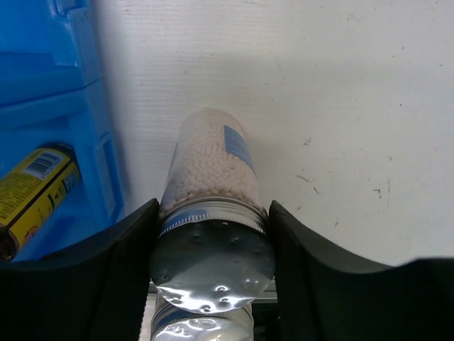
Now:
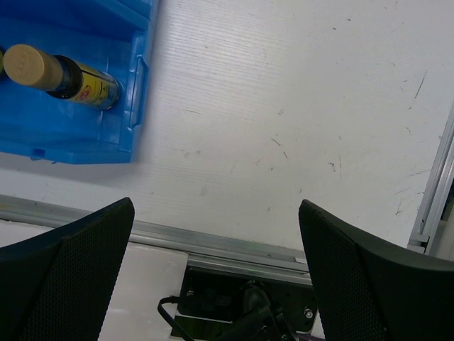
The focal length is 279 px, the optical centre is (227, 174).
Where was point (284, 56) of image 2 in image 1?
[310, 62]
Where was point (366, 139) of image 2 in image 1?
[428, 154]
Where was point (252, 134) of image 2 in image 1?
[270, 175]
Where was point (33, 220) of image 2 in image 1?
hidden
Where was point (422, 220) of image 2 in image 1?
out of view
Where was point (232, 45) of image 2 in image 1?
[226, 61]
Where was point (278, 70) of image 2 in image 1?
[301, 85]
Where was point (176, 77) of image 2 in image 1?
[154, 122]
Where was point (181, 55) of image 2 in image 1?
[153, 91]
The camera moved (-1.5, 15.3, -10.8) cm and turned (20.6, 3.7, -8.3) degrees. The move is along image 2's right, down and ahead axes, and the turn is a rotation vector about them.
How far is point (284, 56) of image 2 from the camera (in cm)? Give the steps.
Same point in image 1: (310, 62)
Lens distortion: small
With the camera's turn undone = (310, 62) rotated by (-20.6, -3.7, 8.3) degrees = (293, 179)
Shift in y = 179 - 56 = 123 px
Pixels from centre = 179 - 174 = 5 px
Depth = (focal length * move down - pixels from centre * move ahead) / shift = (279 * 15.3 - 5 * (-10.8)) / 123 = (4268.7 - (-54)) / 123 = 4322.7 / 123 = 35.1 cm
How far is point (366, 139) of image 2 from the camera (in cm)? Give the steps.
Same point in image 1: (428, 154)
Lens distortion: small
With the camera's turn undone = (428, 154) rotated by (-20.6, -3.7, 8.3) degrees = (406, 284)
Shift in y = 284 - 139 = 145 px
Pixels from centre = 284 - 174 = 110 px
Depth = (focal length * move down - pixels from centre * move ahead) / shift = (279 * 15.3 - 110 * (-10.8)) / 145 = (4268.7 - (-1188)) / 145 = 5456.7 / 145 = 37.6 cm
